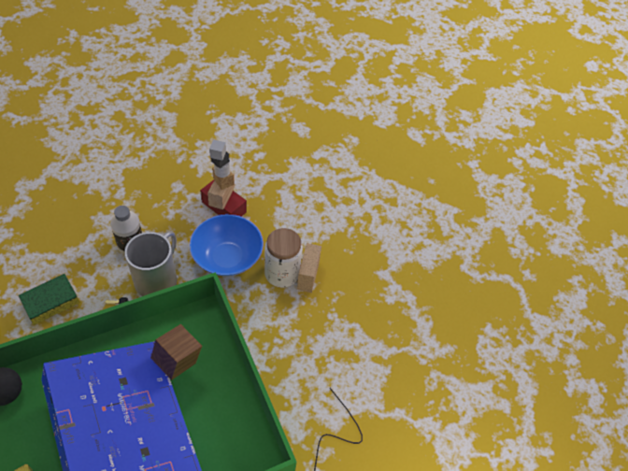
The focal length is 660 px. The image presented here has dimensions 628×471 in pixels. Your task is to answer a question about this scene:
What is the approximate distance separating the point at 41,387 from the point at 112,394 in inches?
7.08

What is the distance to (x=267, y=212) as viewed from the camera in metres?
1.48

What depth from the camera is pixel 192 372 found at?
4.095 ft

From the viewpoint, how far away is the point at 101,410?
1.10 m

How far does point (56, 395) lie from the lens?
108.9 cm

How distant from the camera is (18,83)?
1.66m

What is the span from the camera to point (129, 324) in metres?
1.30

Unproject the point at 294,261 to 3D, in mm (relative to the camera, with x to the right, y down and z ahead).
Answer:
(-38, 51, 1297)

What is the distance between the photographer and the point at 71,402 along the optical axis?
3.578ft

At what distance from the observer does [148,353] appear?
1.20 meters

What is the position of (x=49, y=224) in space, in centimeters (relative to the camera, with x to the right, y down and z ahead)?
(-56.9, -2.3, 142.0)

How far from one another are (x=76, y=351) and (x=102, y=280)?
0.16 m

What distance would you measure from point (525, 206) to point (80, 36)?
1238mm

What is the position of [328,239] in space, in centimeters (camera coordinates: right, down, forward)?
(3.2, 0.9, 144.9)

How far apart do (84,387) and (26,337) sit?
0.17 m

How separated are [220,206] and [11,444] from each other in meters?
0.60

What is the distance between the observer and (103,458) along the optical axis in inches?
41.35

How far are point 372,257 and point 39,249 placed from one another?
0.70 meters

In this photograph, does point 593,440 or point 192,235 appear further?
point 192,235
